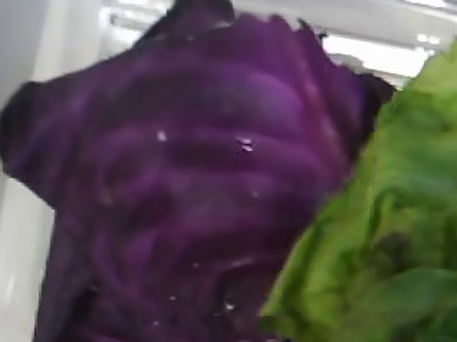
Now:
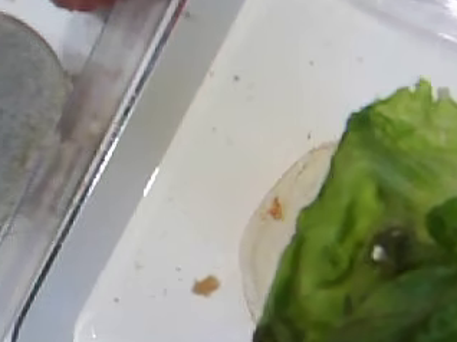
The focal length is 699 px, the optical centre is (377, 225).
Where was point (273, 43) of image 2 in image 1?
out of view
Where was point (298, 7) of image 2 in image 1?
out of view
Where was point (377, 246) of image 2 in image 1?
moved
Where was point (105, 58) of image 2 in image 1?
out of view
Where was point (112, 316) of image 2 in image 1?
out of view
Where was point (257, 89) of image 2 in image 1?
out of view
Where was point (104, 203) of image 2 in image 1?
out of view
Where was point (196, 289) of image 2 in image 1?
out of view
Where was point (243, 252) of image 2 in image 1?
out of view
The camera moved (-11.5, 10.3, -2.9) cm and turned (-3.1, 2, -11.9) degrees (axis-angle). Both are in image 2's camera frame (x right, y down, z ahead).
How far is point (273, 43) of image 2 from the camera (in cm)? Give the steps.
Same point in image 1: out of view, so can't triangulate
Depth ~ 26.8 cm
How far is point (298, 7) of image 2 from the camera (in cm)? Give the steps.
Same point in image 1: out of view, so can't triangulate
Depth ~ 26.5 cm
